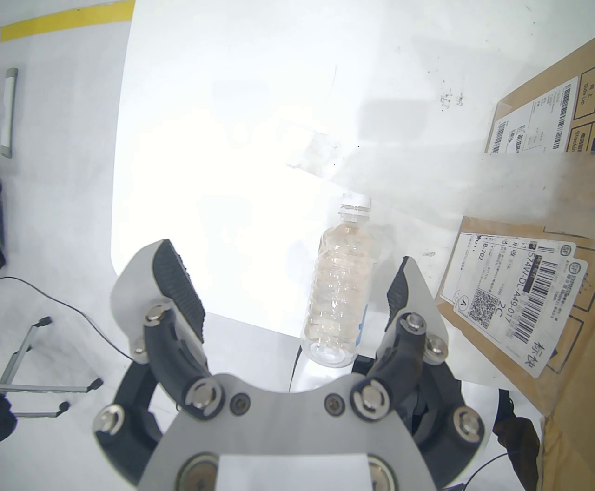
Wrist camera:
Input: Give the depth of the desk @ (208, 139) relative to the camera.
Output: Roughly 274 mm
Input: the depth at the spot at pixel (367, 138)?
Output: Roughly 243 mm
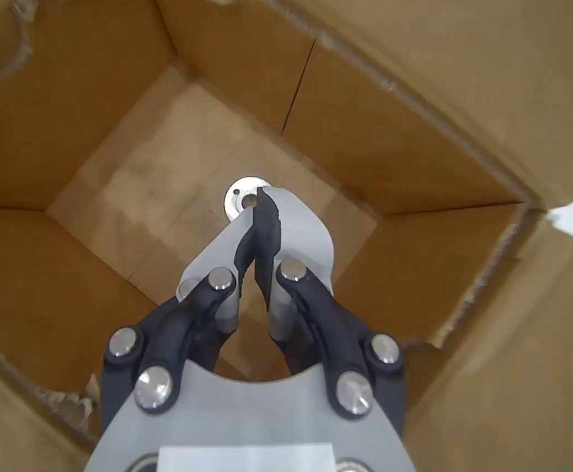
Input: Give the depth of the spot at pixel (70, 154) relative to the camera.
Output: Roughly 224 mm
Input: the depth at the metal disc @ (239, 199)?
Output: Roughly 270 mm
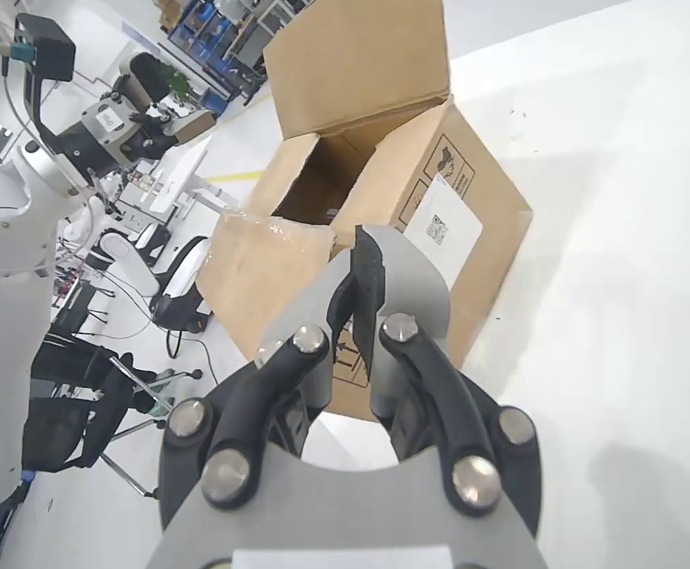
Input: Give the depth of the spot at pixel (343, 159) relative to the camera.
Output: Roughly 398 mm
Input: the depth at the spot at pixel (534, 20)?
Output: Roughly 1243 mm
